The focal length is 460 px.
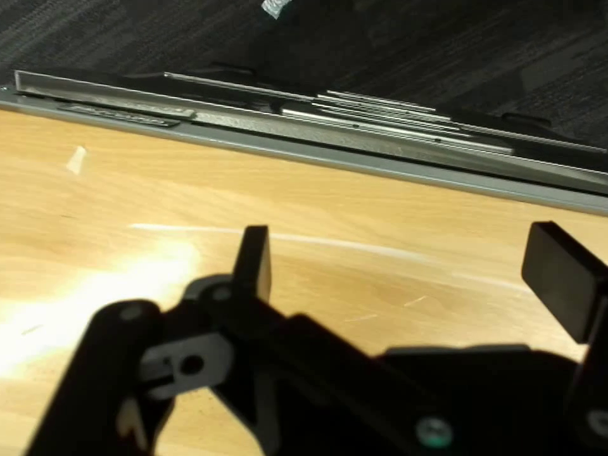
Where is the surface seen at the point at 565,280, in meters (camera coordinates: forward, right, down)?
(0.130, 0.075, 0.015)

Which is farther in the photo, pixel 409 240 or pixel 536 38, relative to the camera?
pixel 536 38

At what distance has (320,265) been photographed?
0.40 metres

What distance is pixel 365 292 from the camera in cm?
39.8

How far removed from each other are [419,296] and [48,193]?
0.33 m

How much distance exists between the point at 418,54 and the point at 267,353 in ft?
3.97

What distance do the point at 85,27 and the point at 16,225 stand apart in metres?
1.05

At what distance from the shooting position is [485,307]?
1.268 feet

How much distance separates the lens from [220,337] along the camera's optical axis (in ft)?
0.34

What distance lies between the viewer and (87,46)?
4.253 feet

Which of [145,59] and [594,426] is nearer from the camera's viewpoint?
[594,426]

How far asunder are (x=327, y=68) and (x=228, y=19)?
283 mm

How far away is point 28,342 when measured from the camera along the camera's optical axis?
0.48m

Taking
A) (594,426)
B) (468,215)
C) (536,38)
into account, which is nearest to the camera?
(594,426)

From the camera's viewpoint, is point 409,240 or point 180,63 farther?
point 180,63

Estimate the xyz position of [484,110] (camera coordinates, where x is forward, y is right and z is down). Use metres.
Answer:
(1.180, 0.467, -0.304)

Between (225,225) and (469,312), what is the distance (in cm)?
22.1

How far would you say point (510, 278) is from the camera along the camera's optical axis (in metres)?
0.38

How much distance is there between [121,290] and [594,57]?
3.912 ft

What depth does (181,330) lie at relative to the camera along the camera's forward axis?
10.5 centimetres

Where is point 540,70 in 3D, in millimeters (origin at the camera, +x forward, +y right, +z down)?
(1127, 589, -392)

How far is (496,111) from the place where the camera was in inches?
46.23

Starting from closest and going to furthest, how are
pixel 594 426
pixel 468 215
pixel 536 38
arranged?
pixel 594 426
pixel 468 215
pixel 536 38
